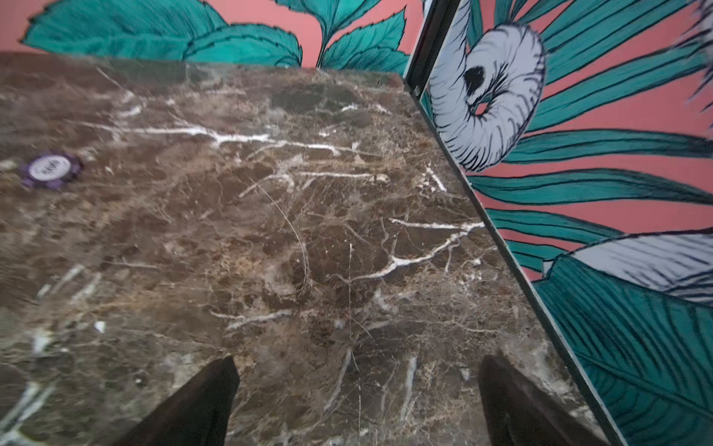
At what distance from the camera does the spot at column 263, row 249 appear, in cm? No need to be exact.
Approx. 23 cm.

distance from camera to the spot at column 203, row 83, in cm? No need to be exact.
Approx. 32 cm.

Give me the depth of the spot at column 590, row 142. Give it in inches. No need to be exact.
Approx. 10 in.

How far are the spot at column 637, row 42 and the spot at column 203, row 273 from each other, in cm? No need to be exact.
Approx. 40 cm.

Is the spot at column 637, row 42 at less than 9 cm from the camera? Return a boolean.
False

